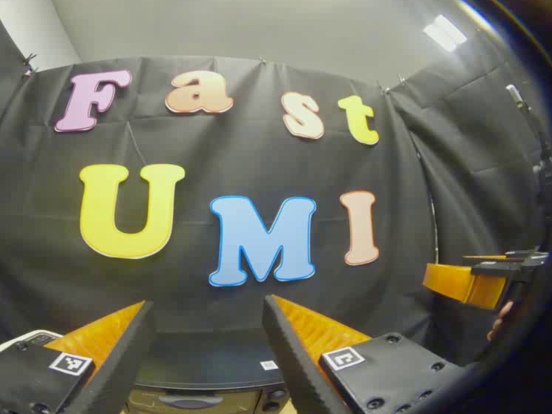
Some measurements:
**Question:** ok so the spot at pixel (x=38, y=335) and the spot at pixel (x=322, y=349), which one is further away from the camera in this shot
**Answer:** the spot at pixel (x=38, y=335)

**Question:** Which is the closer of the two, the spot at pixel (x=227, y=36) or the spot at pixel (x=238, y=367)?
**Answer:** the spot at pixel (x=238, y=367)

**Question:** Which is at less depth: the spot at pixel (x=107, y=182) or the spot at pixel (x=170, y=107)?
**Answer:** the spot at pixel (x=107, y=182)

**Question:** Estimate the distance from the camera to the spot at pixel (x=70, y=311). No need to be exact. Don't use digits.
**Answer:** forty-six centimetres

